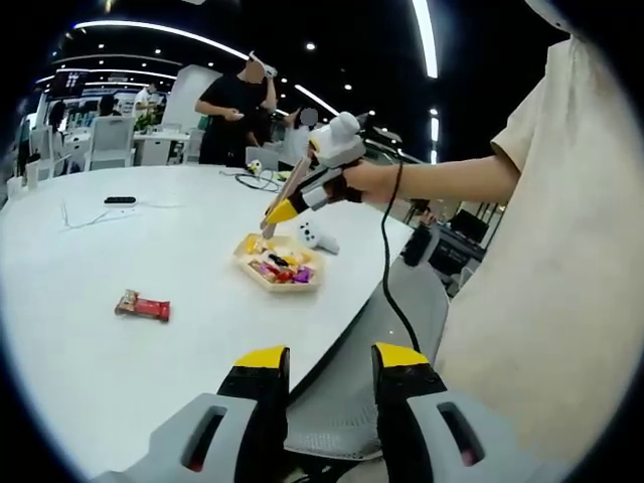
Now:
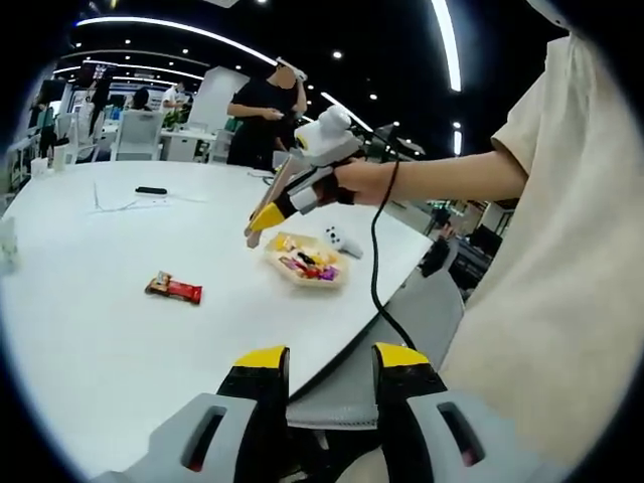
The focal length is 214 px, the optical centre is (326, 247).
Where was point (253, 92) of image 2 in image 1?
[221, 89]
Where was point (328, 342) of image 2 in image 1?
[305, 351]
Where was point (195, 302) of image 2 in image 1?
[164, 319]
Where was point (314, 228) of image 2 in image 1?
[288, 226]
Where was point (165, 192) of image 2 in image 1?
[134, 201]
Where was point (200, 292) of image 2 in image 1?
[168, 308]
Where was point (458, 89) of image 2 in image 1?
[434, 75]
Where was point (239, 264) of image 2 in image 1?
[209, 272]
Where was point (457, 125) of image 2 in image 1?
[434, 112]
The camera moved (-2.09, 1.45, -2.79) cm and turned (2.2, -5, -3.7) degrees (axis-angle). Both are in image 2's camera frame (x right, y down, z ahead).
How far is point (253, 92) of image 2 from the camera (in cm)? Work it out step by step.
Match in image 1: (221, 89)
Lens distortion: too large to triangulate
Depth by eye: about 116.1 cm
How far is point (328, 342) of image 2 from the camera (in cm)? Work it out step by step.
Match in image 1: (305, 351)
Lens distortion: too large to triangulate
Depth by eye: about 32.5 cm
